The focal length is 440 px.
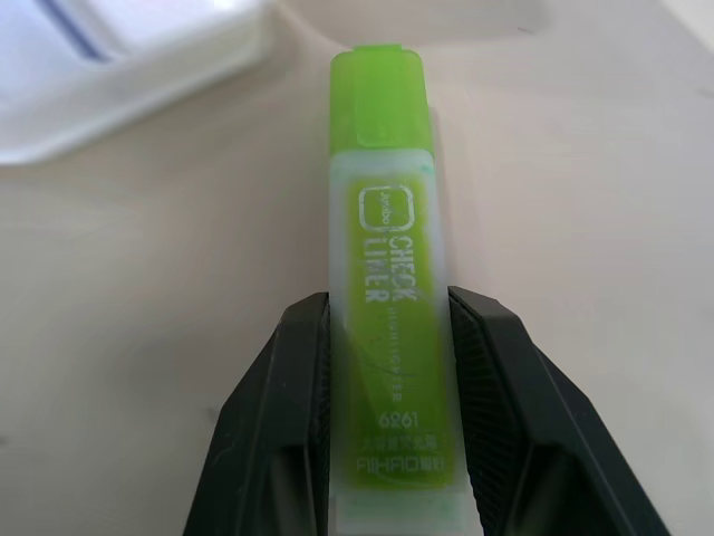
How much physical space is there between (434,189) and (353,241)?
2.1cm

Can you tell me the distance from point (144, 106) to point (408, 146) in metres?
0.078

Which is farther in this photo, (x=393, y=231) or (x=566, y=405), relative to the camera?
(x=393, y=231)

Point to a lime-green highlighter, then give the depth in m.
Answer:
[389,235], 0.088 m

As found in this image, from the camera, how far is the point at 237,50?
5.07 inches

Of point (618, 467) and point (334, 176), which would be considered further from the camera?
point (334, 176)

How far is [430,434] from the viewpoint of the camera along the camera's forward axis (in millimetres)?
77

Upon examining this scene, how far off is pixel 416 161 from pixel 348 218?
20mm

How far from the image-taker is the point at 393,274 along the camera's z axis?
0.085 meters

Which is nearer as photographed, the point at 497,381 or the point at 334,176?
the point at 497,381

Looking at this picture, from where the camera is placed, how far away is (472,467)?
7.3 centimetres

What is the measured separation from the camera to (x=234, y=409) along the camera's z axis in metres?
0.063

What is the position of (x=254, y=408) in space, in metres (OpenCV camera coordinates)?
(-0.013, 0.020, 0.062)

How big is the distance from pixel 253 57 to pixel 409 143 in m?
0.066

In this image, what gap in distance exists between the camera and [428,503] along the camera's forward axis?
75 millimetres

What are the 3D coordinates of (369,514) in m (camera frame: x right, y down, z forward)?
(0.003, 0.043, 0.076)

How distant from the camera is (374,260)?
0.282 feet

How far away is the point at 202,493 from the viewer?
0.053 metres
